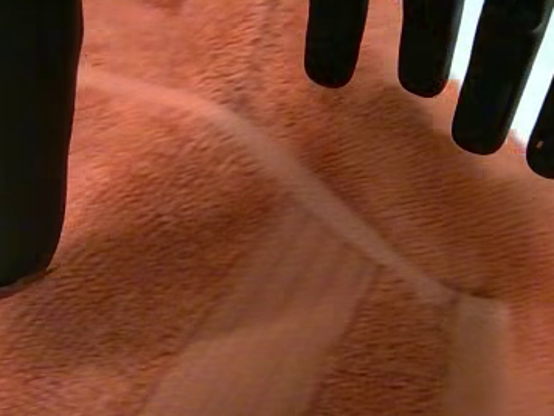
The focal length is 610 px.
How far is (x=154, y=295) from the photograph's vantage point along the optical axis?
159 mm

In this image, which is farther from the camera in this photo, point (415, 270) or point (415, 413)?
point (415, 270)

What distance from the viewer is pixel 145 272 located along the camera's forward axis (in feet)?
0.534

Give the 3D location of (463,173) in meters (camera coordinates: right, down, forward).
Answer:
(0.065, -0.012, 0.210)

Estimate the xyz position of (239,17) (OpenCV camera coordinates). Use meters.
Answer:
(-0.013, -0.070, 0.231)

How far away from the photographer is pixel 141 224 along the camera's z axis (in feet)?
0.559

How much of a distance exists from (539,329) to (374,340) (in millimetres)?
58

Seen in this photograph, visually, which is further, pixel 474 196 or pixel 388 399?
pixel 474 196

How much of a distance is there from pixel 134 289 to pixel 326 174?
0.075 m

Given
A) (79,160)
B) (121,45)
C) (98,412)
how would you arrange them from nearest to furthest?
(98,412), (79,160), (121,45)

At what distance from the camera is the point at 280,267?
0.173 m

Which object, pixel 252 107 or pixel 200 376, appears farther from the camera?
pixel 252 107

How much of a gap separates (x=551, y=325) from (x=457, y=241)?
40mm

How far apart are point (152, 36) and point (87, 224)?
88mm

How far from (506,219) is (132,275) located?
0.402 ft

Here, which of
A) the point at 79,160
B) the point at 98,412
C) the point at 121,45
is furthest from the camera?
the point at 121,45

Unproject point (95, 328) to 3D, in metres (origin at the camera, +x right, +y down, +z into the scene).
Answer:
(-0.044, 0.029, 0.150)

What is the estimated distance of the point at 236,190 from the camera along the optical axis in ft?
0.607

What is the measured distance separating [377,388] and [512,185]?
9.6 centimetres

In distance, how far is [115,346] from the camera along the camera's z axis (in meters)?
0.148

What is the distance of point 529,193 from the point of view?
21.0cm

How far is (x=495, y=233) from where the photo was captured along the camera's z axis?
0.653 feet

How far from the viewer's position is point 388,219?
0.644 ft
